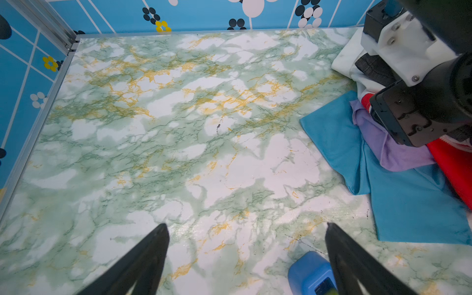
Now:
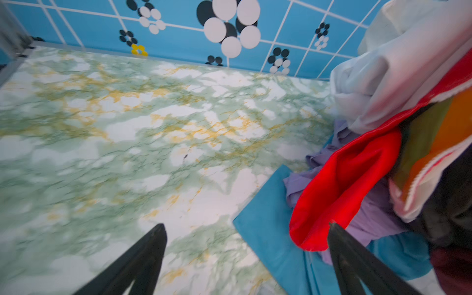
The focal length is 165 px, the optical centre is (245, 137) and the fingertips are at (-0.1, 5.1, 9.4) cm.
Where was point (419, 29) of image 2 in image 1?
out of view
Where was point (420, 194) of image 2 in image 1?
out of view
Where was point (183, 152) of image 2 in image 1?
[215, 122]
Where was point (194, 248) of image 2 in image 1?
[235, 207]
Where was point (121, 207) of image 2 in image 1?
[169, 173]
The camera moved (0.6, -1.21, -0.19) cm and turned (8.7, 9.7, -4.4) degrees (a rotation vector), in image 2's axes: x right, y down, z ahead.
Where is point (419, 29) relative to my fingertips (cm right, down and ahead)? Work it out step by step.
Same point in image 1: out of view, so can't triangulate
Depth ≈ 15.2 cm
Right of the camera ≈ 16.1 cm
Down from the camera ≈ -9.3 cm
Offset = (right, down, depth) − fingertips = (16.1, -9.3, 15.2) − (-0.1, 5.1, 9.4) = (16.2, -14.4, 5.8) cm
Between the fingers? no
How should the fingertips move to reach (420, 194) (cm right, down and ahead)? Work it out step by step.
Same point in image 1: out of view, so can't triangulate
Depth ≈ 17.3 cm
Right of the camera ≈ 18.3 cm
Down from the camera ≈ 5.7 cm
Offset = (right, down, depth) − fingertips = (18.3, 5.7, 17.3) − (-0.1, 5.1, 9.4) = (18.4, 0.6, 7.9) cm
Between the fingers? no
